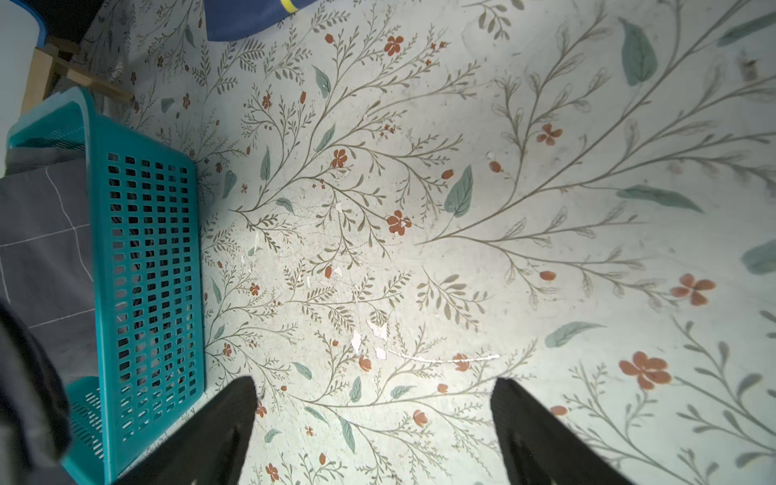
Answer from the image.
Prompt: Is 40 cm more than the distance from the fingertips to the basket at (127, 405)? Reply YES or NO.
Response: YES.

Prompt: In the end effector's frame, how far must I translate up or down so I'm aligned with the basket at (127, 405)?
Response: Down by 15.1 cm.

